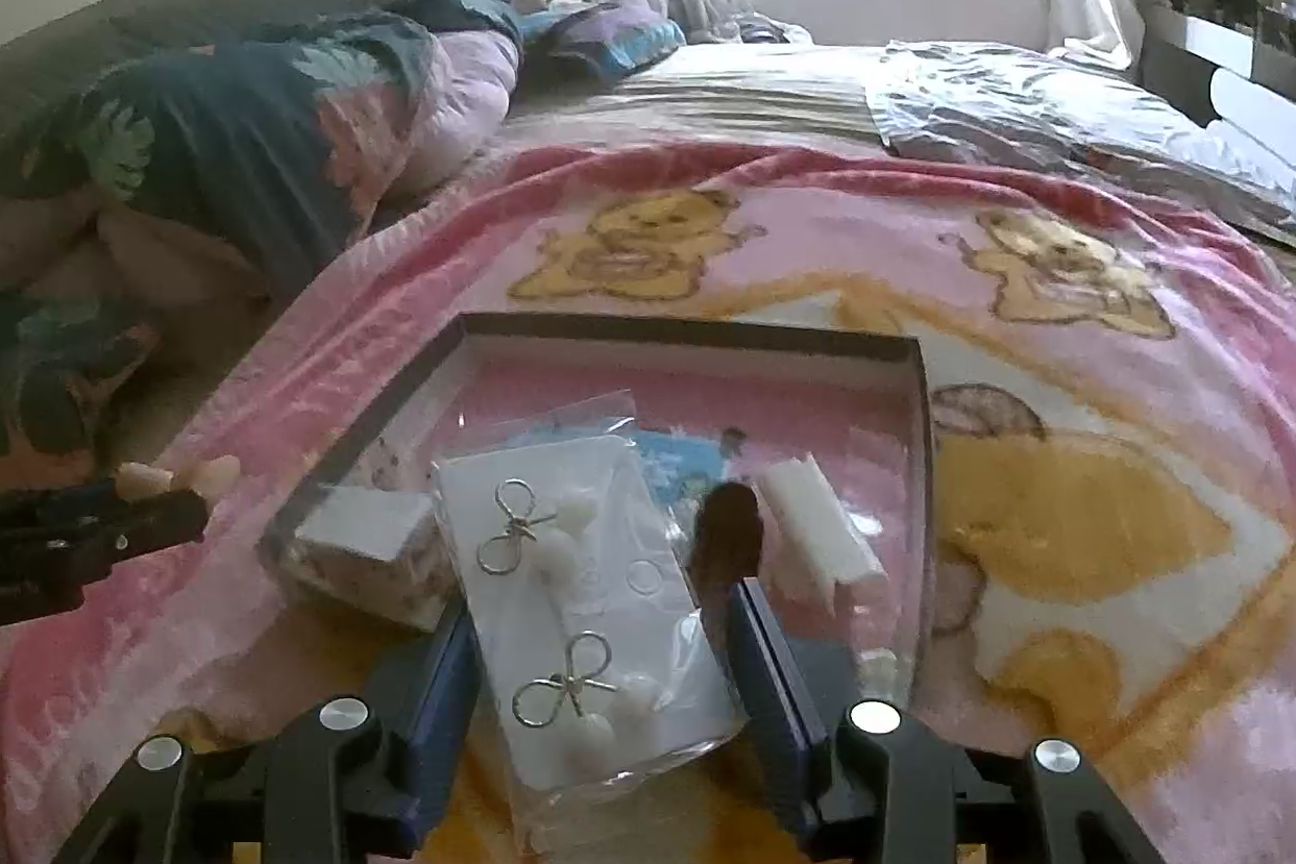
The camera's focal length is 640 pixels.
Prompt: I need the width of the white earring card. Give it in centimeters. Number only.
Response: 3.8

Prompt: Let me know the depth of the matt dark cardboard tray. Give it in centimeters. Number only.
Response: 38.3

